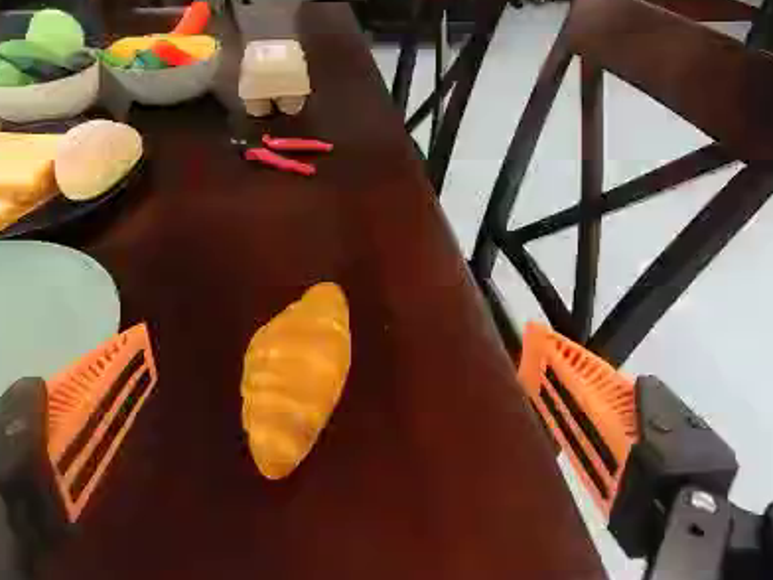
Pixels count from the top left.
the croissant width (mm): 63
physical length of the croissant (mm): 106
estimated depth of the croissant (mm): 273
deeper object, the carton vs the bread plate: carton
